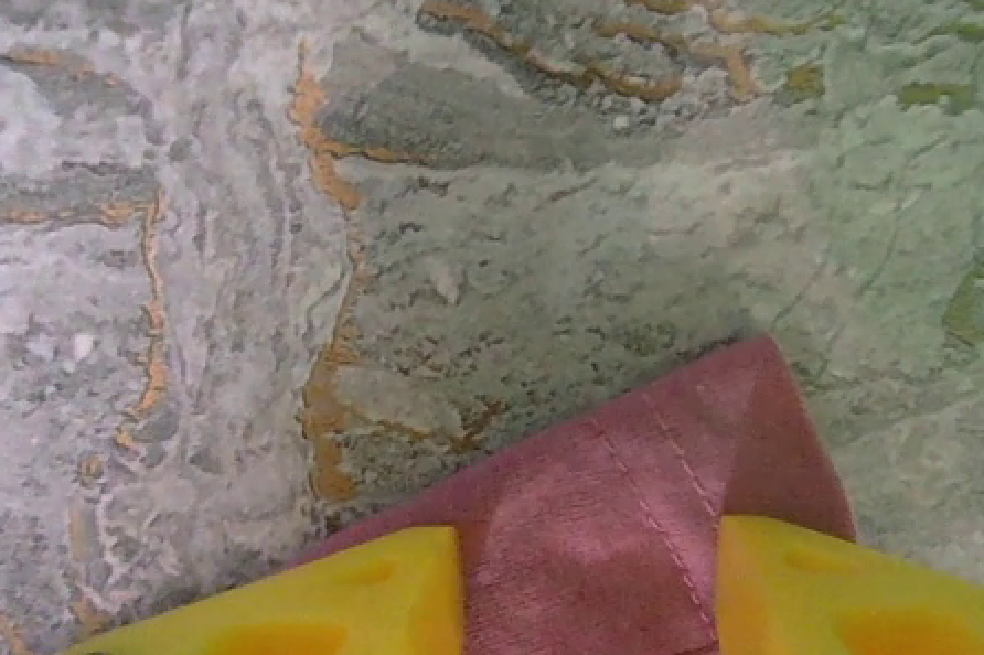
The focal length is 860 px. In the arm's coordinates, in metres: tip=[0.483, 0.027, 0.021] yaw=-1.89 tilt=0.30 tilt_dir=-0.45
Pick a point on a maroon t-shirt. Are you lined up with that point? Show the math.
Maroon t-shirt: at (645, 479)
Spot straight below the gripper: (590, 563)
Gap right in the picture ≈ 0.005 m
Gap up in the picture ≈ 0.009 m
Picture right, in the arm's axes = (cos(yaw), sin(yaw)) = (cos(-1.89), sin(-1.89)) = (-0.314, -0.949)
Picture up, in the arm's axes = (-sin(yaw), cos(yaw)) = (0.949, -0.314)
Move = gap right × picture right + gap up × picture up = 0.005 × (-0.314, -0.949) + 0.009 × (0.949, -0.314) = (0.007, -0.008) m
Target = tip + move = (0.483, 0.027) + (0.007, -0.008) = (0.490, 0.019) m
Distance to move = √(0.007² + (-0.008)²) = 0.011 m
Lined up (within 0.02 m)? 0.011 < 0.02, so yes
